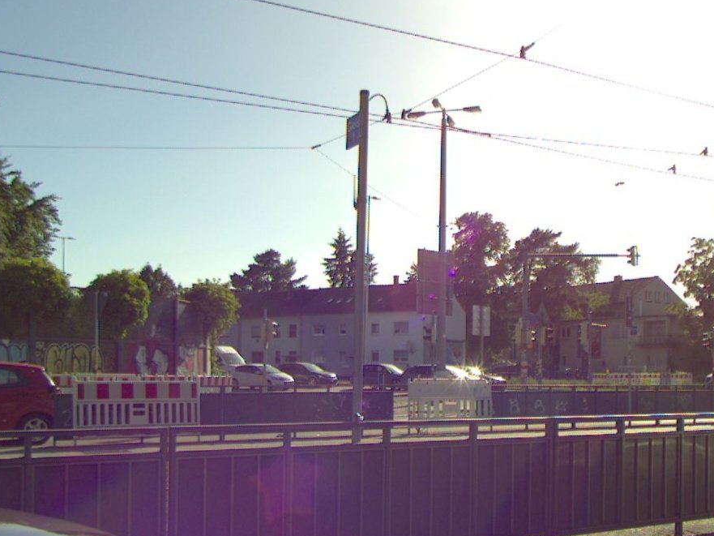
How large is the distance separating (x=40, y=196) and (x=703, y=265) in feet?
183

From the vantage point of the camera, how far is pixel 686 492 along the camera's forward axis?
255 inches

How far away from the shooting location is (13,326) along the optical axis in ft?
74.1

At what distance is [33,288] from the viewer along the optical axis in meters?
22.3

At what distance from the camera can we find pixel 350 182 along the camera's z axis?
522 cm

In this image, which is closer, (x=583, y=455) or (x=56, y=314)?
(x=583, y=455)

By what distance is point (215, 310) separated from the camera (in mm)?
30427

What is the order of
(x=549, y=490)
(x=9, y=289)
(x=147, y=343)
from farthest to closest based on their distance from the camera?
(x=147, y=343), (x=9, y=289), (x=549, y=490)

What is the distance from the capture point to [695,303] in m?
75.0

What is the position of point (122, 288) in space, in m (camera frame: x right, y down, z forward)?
(-7.05, 0.64, 24.47)

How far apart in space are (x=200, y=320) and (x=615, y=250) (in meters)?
19.0

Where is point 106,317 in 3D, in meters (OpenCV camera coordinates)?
(-7.66, 1.49, 24.78)

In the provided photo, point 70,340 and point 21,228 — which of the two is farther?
point 21,228

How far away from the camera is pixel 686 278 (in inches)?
2890

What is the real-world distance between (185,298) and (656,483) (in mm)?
25739

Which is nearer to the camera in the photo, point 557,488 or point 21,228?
point 557,488

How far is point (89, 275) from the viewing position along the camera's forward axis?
81.1 feet

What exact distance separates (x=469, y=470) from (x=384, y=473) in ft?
2.21

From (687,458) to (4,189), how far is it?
4837cm

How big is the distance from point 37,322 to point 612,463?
20.3 meters

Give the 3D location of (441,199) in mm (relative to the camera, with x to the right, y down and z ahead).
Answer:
(3722, -2843, 35335)

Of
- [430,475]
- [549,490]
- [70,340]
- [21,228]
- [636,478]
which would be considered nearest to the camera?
[430,475]

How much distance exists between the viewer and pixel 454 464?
5.39 m
